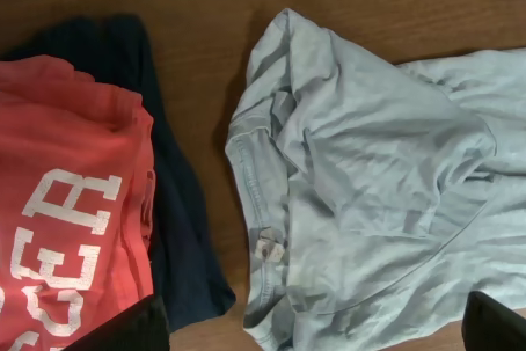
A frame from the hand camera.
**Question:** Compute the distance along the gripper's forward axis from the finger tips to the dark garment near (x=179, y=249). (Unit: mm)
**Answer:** 163 mm.

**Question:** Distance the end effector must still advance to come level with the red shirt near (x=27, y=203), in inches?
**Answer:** 4.9 in.

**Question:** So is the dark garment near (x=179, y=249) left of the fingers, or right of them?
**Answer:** Left.

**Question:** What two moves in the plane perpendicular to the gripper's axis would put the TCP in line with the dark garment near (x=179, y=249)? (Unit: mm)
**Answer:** Left by 106 mm, down by 101 mm.

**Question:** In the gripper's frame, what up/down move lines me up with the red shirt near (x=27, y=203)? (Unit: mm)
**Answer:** Down by 40 mm.

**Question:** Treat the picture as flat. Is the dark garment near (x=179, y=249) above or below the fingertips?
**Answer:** Above.

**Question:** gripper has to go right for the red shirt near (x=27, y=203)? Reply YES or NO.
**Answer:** NO.

